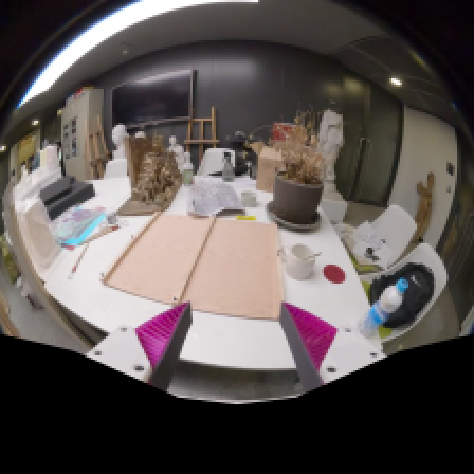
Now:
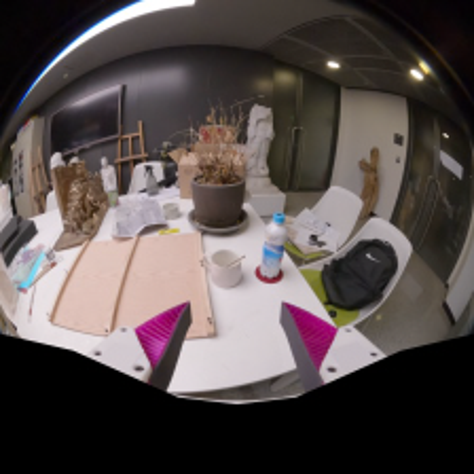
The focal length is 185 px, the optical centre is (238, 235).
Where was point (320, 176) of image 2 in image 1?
[381, 192]
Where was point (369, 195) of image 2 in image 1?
[421, 220]
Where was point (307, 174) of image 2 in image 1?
[369, 187]
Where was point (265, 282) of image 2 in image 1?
[330, 281]
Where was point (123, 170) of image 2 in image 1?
[192, 151]
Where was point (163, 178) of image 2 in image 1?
[234, 166]
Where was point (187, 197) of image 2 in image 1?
[263, 189]
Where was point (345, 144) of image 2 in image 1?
[406, 164]
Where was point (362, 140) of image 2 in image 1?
[421, 163]
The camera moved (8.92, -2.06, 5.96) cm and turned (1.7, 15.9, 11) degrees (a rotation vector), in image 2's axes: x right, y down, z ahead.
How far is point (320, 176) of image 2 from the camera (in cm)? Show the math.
Same point in image 1: (381, 192)
Lens distortion: too large to triangulate
Depth by eye ≈ 372.2 cm
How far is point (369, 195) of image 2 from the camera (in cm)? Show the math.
Same point in image 1: (421, 220)
Lens distortion: too large to triangulate
Depth by eye ≈ 261.3 cm
